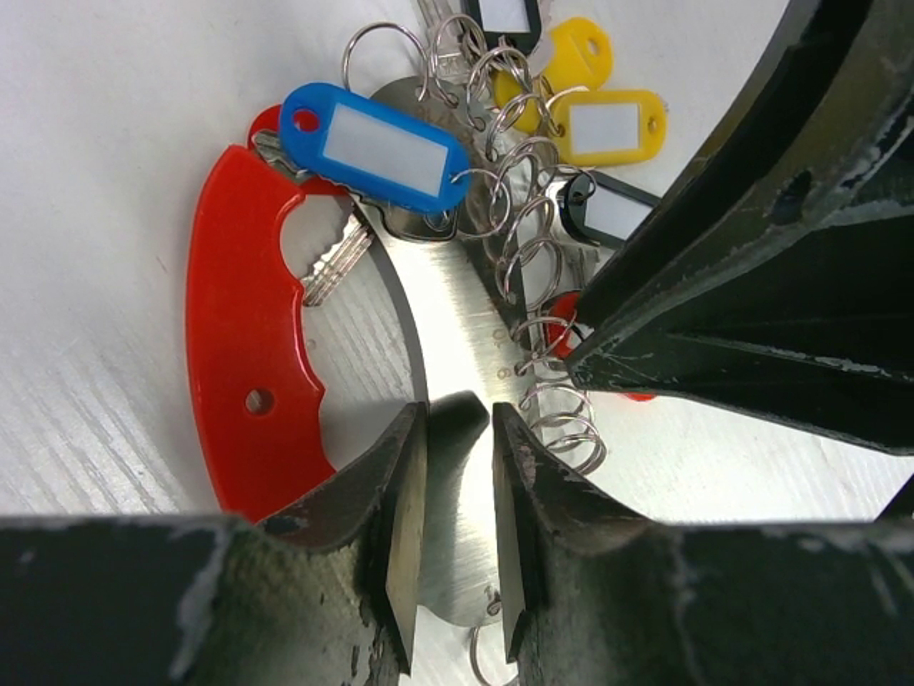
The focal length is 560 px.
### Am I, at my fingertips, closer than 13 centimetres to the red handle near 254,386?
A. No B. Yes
B

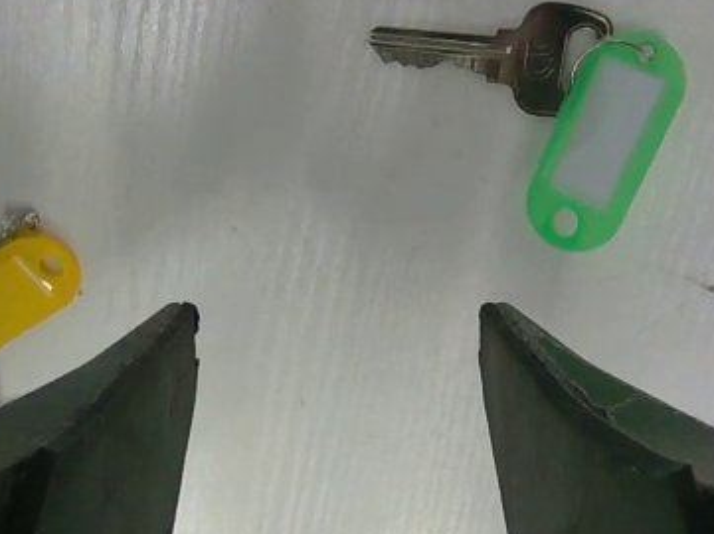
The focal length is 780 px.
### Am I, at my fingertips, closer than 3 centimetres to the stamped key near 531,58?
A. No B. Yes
A

